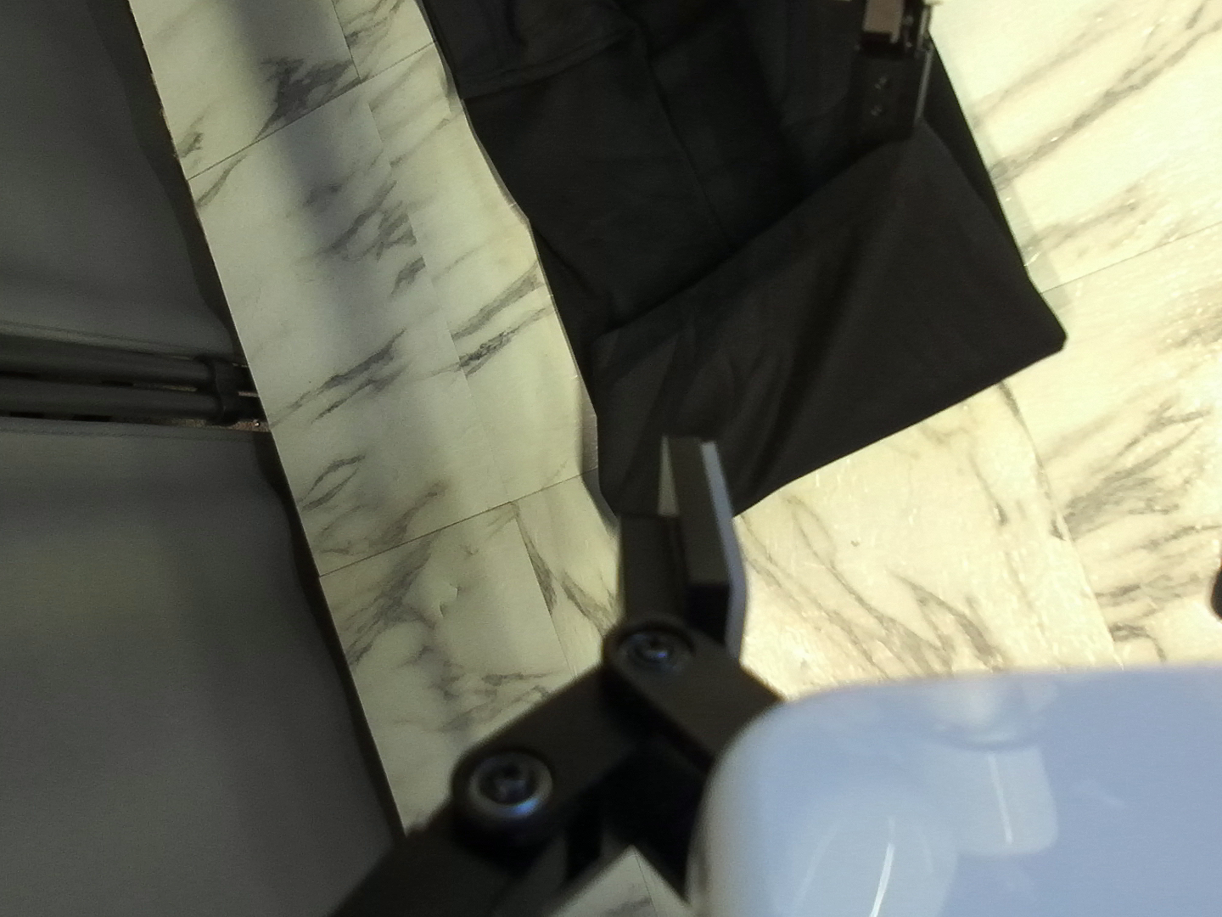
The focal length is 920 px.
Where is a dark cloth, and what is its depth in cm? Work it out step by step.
Position in the image: (799, 300)
Endpoints: (544, 269), (961, 115)
Size in the image = sqrt((961 - 544)^2 + (269 - 115)^2) = 445 px
Physical size: about 25.7 cm
Distance from the camera = focal length * physical size / size in the image = 920 * 25.7 / 445 = 53.1 cm
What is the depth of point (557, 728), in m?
0.099
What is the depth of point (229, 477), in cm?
63.5
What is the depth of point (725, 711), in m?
0.093
